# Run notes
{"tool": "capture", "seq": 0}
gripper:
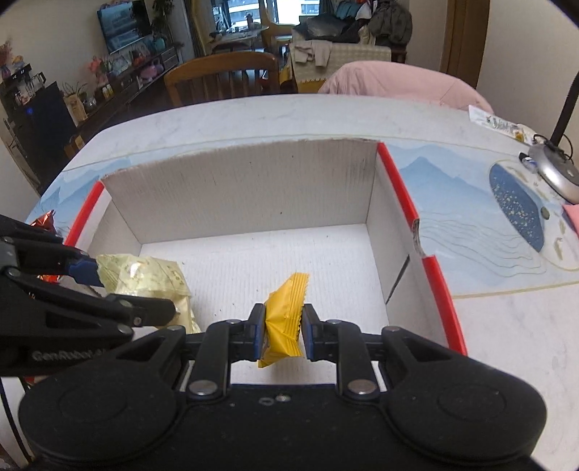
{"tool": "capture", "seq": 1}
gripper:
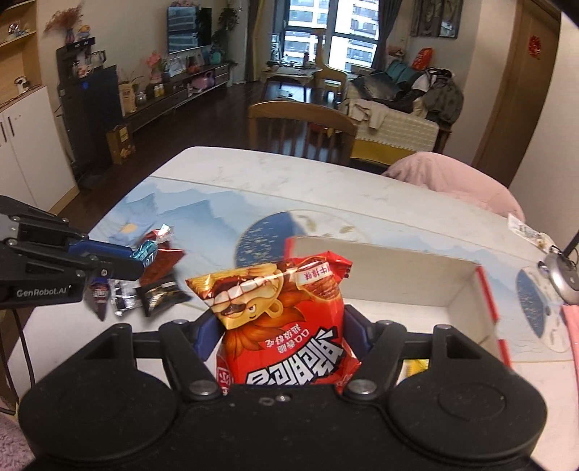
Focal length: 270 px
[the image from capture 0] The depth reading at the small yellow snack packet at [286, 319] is 139 mm.
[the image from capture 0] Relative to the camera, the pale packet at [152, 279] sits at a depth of 156 mm.
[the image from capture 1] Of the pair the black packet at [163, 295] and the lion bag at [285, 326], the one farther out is the black packet.
